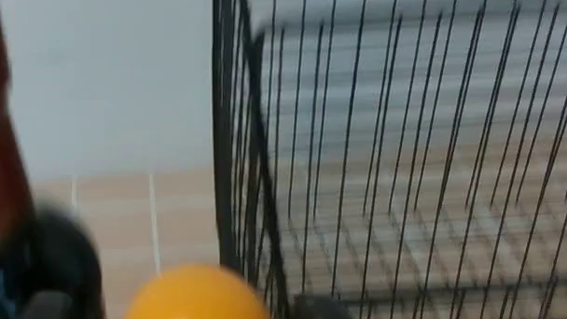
how far is the point at (543, 102) from the point at (57, 312) in real life
Answer in a sentence.
The actual distance between the point at (57, 312) and the point at (543, 102) is close to 489 mm.
What depth would a depth sensor at the camera report for the point at (543, 102)? Answer in a sentence.
The range from the camera to the point at (543, 102) is 552 mm.
Give an estimate of the distance between the point at (148, 268) and the point at (389, 44). Answer in a sentence.
Going straight from the point at (148, 268) to the point at (389, 44) covers 193 mm.
